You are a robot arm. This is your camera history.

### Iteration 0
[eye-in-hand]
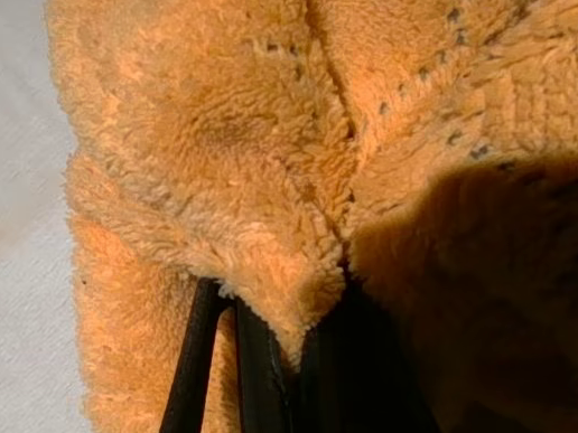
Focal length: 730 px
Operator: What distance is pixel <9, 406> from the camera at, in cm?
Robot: ~15.0 centimeters
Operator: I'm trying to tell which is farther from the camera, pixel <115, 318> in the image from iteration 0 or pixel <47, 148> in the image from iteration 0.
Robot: pixel <47, 148> in the image from iteration 0

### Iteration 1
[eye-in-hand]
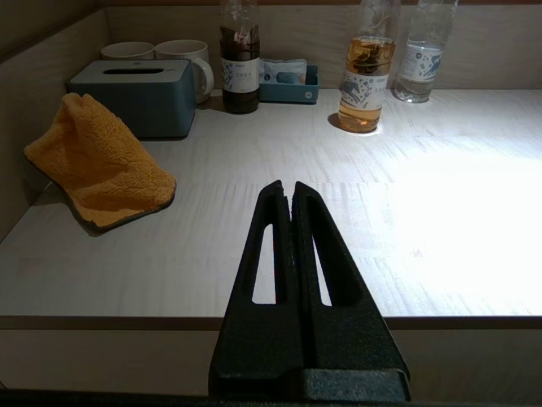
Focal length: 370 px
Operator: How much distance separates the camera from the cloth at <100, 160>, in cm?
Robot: ~38.9 centimeters
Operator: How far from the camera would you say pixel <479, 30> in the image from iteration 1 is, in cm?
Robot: ~66.7 centimeters
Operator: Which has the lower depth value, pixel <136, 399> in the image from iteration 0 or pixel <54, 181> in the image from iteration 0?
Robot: pixel <136, 399> in the image from iteration 0
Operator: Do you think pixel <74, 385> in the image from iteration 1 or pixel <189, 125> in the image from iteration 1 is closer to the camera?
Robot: pixel <74, 385> in the image from iteration 1
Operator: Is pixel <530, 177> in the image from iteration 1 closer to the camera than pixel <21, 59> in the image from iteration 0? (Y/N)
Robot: N
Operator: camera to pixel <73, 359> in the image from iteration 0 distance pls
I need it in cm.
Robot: ~14.9 centimeters
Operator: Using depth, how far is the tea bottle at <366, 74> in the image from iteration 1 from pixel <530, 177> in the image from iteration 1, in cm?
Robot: ~25.7 centimeters
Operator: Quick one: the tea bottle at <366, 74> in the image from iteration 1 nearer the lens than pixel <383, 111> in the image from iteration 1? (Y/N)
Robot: Y
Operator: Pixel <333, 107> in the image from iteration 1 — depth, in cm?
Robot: ~65.5 centimeters
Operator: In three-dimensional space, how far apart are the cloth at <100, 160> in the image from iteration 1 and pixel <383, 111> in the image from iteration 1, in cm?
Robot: ~47.3 centimeters
